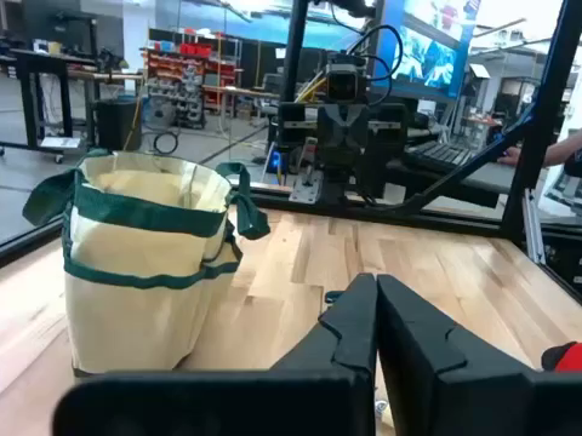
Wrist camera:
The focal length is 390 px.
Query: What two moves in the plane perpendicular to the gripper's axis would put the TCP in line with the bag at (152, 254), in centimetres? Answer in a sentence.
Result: The gripper should go 15.3 centimeters to the left and 6.9 centimeters down.
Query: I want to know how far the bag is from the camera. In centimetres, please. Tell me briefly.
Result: Approximately 29.5 centimeters.
